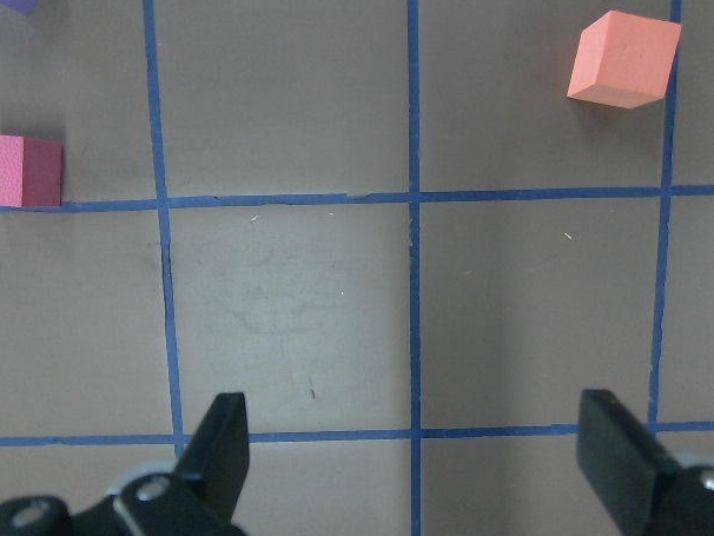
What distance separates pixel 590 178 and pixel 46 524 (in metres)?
0.52

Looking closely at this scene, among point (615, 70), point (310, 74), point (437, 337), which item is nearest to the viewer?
point (615, 70)

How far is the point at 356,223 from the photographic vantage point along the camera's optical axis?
52.8 cm

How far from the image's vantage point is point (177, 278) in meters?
0.54

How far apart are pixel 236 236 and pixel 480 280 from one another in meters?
0.24

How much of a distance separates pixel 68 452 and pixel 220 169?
0.33 metres

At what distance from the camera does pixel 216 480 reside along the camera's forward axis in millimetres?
117

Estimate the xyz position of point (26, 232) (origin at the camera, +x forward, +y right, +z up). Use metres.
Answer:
(0.535, -0.316, 0.034)

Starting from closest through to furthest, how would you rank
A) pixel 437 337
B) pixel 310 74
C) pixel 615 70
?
pixel 615 70, pixel 310 74, pixel 437 337

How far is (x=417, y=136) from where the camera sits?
51.5 cm

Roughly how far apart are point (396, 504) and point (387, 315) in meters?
0.20

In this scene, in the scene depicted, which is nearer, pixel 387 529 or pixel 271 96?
pixel 271 96

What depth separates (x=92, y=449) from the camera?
567 mm

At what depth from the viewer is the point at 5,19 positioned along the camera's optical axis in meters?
0.51

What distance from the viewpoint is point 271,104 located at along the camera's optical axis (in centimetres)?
51.4

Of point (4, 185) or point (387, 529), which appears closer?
point (4, 185)

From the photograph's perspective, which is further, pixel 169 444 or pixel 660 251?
pixel 169 444

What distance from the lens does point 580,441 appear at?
0.469 feet

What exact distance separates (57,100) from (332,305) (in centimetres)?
31.9

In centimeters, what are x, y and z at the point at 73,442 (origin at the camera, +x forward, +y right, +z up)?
(56.6, -28.7, -17.7)

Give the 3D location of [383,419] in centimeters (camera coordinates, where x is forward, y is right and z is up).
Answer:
(55.6, 2.7, -15.3)

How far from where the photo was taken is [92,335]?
549 mm

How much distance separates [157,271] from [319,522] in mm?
305
